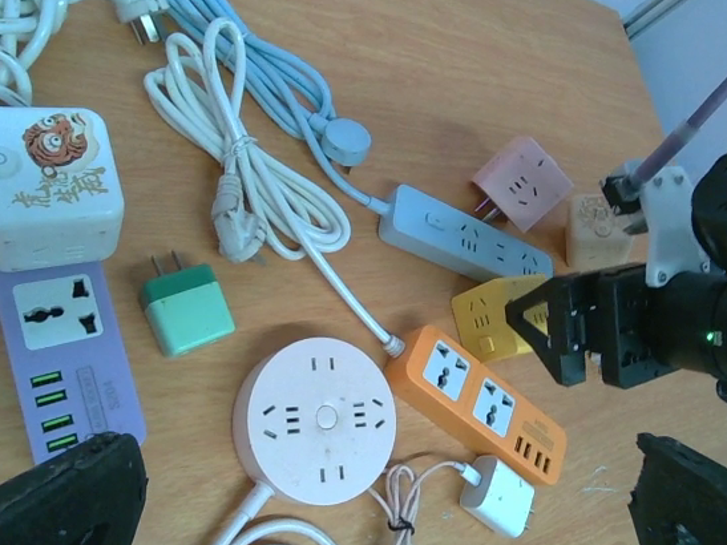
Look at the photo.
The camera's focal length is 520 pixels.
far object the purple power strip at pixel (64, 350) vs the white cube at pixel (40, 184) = The purple power strip
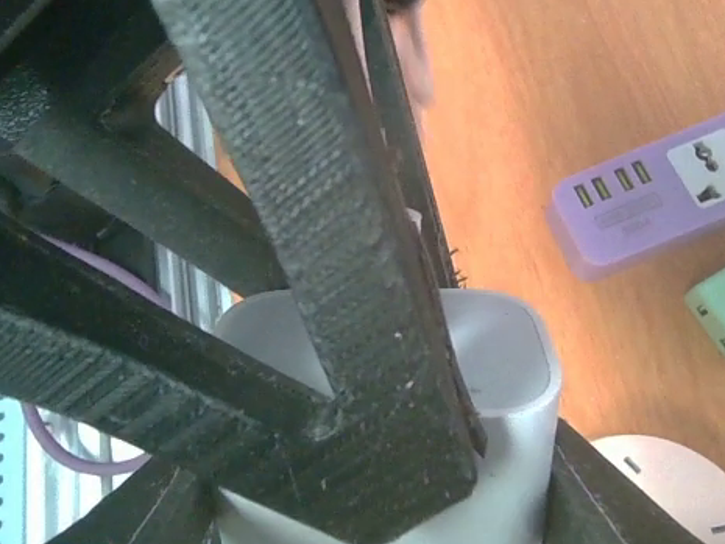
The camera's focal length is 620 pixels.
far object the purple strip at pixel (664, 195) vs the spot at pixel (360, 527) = The purple strip at pixel (664, 195)
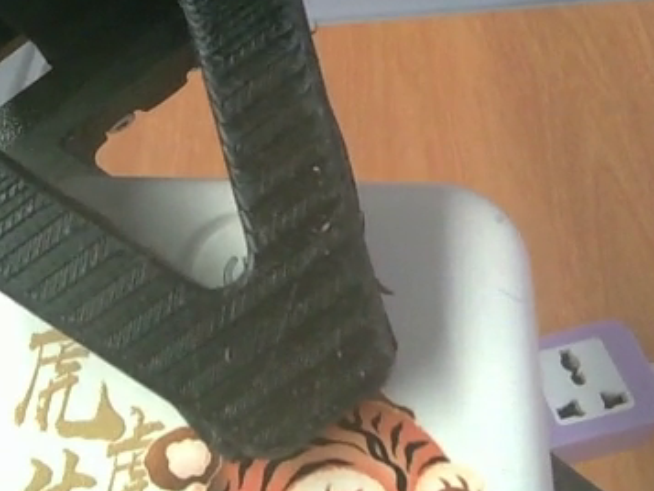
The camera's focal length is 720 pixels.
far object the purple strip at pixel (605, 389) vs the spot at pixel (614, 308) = The spot at pixel (614, 308)
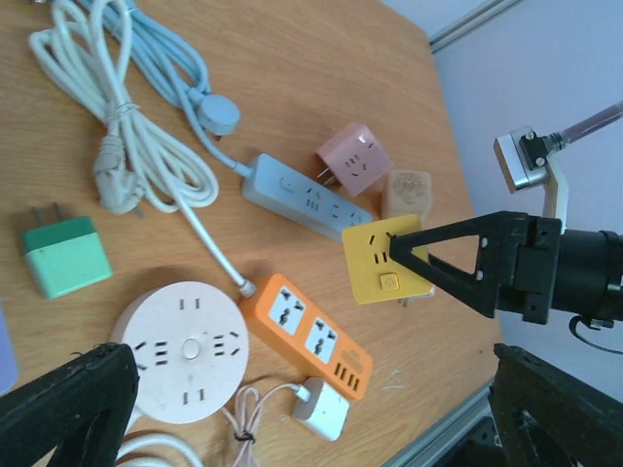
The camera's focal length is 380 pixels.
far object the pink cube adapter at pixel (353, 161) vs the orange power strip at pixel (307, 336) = The pink cube adapter
